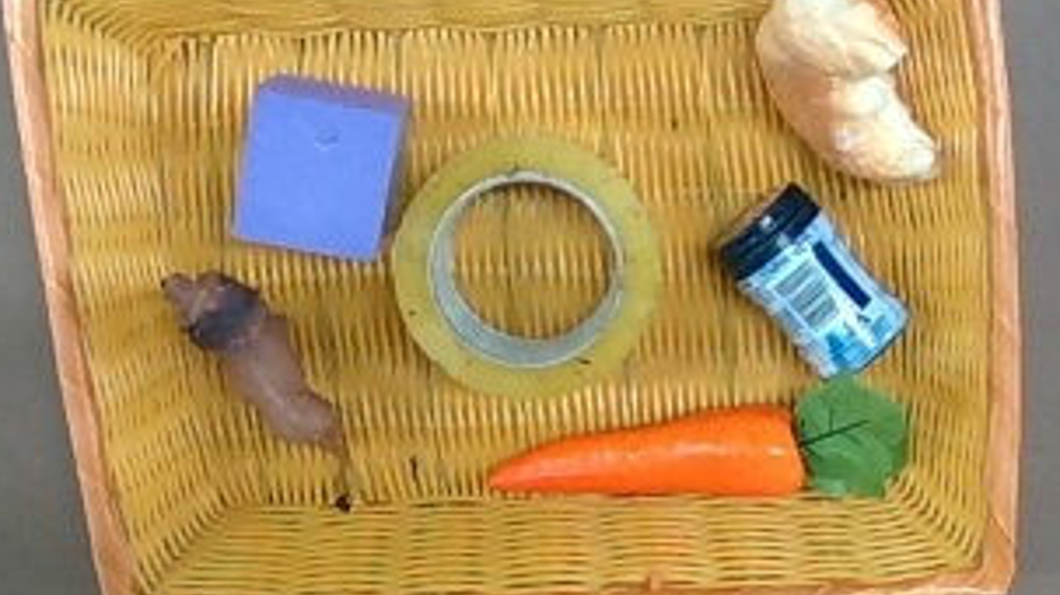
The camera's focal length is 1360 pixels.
If the yellow tray near (x=599, y=33) were tagged 'small' and the tape tagged 'large', would the tags be wrong? yes
Which of the tape or the yellow tray near (x=599, y=33) could be photographed in full against the smaller backdrop? the tape
